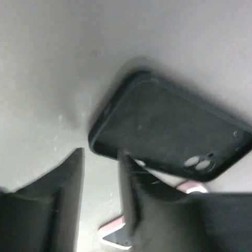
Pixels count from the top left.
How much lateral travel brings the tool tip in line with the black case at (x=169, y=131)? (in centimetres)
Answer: 6.1 centimetres right or so.
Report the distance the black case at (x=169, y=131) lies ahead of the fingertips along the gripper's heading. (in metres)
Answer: 0.030 metres forward.
